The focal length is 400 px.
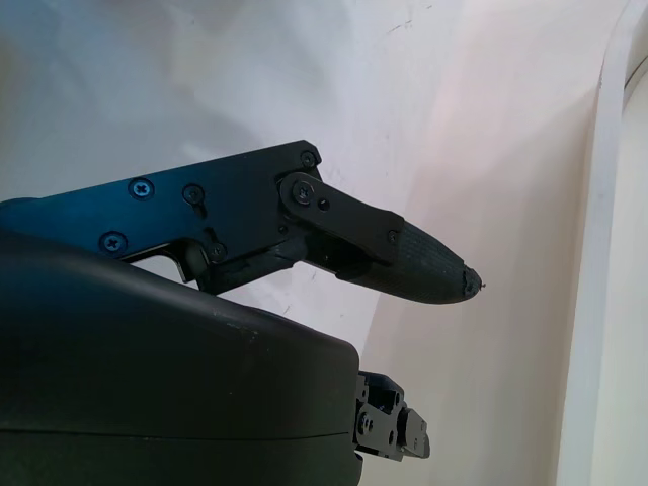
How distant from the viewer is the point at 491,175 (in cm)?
90.9

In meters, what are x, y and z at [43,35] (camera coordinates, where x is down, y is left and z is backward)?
(-0.101, 0.141, -0.192)

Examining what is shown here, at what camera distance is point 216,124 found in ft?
0.938

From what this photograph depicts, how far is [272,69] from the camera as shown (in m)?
0.333

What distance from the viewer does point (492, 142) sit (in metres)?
0.937

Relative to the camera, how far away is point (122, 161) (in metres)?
0.229

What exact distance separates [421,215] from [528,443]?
0.510 metres

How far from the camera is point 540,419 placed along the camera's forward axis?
2.317ft

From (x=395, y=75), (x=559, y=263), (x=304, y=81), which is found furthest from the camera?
(x=559, y=263)

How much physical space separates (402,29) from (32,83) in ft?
1.595

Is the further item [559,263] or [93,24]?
[559,263]

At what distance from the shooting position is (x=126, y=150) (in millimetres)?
231

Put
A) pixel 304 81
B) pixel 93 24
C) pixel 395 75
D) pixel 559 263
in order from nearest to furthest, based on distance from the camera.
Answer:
pixel 93 24
pixel 304 81
pixel 395 75
pixel 559 263

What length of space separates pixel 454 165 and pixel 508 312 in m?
0.370

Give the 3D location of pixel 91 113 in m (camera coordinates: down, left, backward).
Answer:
(-0.070, 0.130, -0.213)

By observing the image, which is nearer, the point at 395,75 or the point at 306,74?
the point at 306,74

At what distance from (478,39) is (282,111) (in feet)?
3.059

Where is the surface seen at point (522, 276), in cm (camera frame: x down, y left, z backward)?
(6.7, -38.7, -80.5)

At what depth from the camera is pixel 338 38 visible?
415 millimetres

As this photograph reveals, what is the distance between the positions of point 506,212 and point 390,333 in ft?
1.206

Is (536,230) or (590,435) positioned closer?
(590,435)

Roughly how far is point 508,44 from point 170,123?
3.390ft

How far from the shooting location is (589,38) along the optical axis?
36.28 inches
